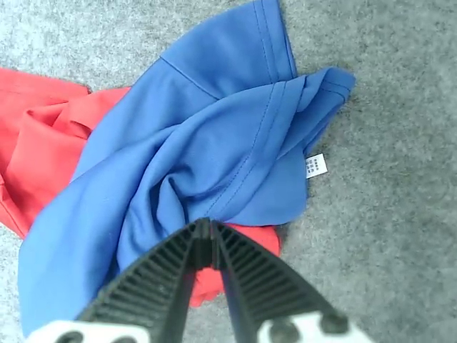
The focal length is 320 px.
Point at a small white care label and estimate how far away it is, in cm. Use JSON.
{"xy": [316, 167], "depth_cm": 23.0}
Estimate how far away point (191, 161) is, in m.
0.210
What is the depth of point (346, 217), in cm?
25.3
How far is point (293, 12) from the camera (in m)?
0.236
